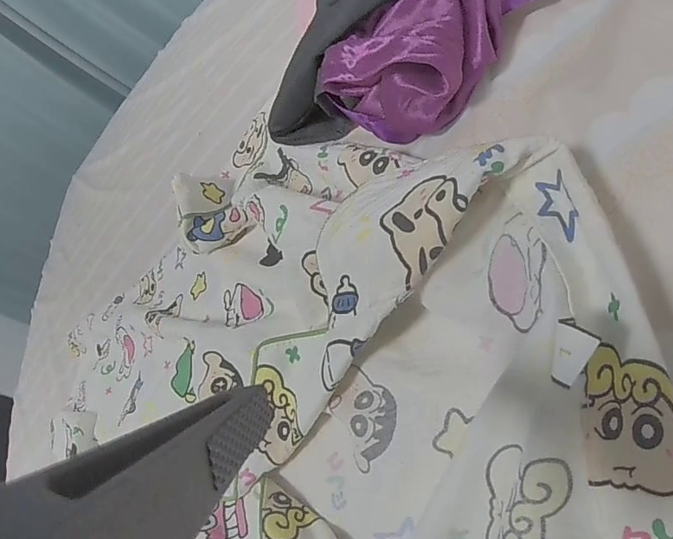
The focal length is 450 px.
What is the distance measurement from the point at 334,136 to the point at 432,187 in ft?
0.437

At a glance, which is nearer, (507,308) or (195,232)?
(507,308)

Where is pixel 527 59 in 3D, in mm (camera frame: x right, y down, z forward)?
(90, -101, 187)

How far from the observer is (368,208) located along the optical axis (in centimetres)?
19.9

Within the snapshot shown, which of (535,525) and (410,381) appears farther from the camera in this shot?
(410,381)

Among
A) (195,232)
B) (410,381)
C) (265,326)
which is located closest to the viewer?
(410,381)

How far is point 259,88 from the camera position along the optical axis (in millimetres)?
439

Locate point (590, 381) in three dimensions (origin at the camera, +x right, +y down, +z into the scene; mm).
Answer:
(72, 36, 119)

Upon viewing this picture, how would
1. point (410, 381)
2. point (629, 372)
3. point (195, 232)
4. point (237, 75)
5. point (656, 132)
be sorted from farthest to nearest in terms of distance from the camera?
1. point (237, 75)
2. point (195, 232)
3. point (410, 381)
4. point (656, 132)
5. point (629, 372)

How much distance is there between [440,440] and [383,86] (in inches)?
6.32

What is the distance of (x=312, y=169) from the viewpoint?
0.286 meters

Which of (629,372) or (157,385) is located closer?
(629,372)

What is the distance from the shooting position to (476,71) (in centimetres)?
19.2

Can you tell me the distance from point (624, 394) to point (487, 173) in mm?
91

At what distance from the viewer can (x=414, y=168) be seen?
0.202 m

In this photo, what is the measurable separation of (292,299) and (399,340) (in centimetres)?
8.9

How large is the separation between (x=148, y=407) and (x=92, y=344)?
0.768ft

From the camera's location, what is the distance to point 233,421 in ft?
0.307

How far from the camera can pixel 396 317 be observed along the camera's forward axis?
201 millimetres

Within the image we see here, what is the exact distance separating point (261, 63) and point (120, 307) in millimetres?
305

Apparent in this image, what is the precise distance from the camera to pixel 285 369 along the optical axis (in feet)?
0.769

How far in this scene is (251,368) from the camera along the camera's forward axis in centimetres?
24.3

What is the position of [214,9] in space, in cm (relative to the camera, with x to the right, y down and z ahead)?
(-28.5, -52.1, 85.5)
